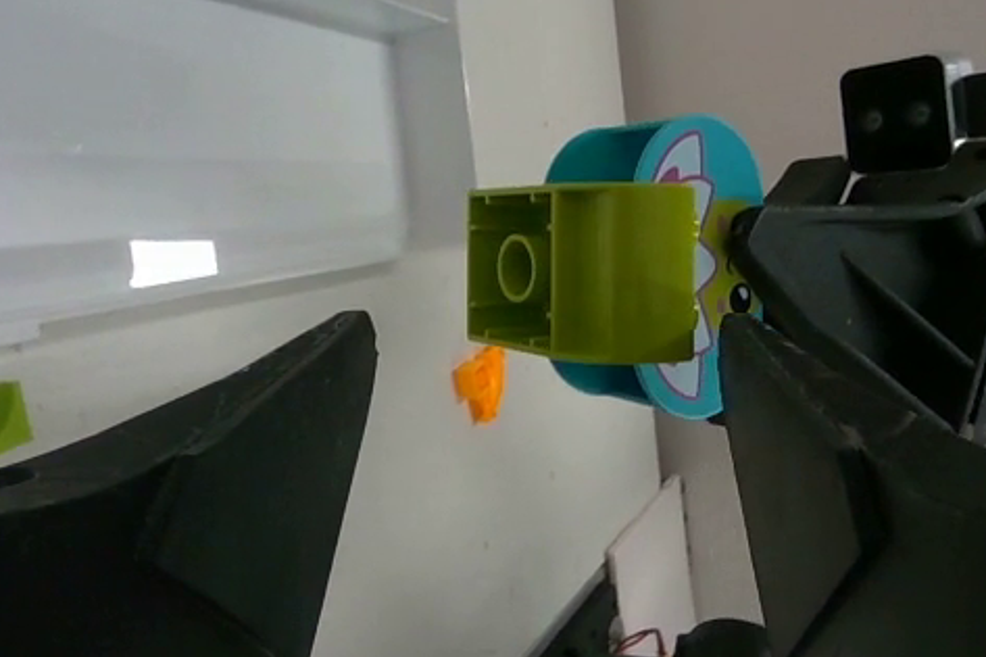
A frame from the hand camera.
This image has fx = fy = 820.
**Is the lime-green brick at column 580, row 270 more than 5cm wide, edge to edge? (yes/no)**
no

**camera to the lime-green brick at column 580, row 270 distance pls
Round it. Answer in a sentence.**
The range from the camera to the lime-green brick at column 580, row 270 is 15cm.

